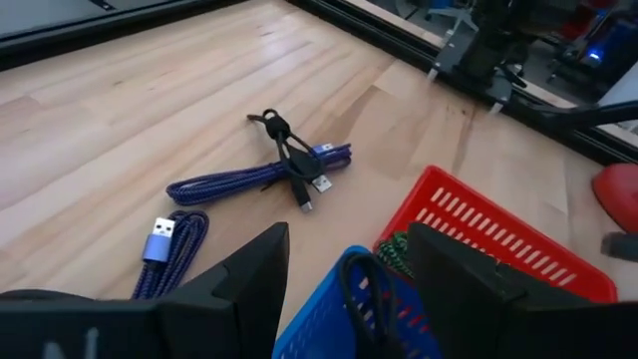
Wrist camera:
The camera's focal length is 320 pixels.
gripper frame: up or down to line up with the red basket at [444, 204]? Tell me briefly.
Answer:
Move down.
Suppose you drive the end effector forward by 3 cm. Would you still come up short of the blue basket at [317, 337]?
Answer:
Yes
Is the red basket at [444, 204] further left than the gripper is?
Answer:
No
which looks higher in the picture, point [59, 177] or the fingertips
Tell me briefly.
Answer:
Point [59, 177] is higher in the picture.
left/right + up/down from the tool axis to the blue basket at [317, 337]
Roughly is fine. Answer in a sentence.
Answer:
To center the blue basket at [317, 337] on the tool axis, the gripper moves 1 cm left and 11 cm down.
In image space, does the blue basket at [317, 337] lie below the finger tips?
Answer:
Yes.
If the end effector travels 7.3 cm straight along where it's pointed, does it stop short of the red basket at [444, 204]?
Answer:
Yes
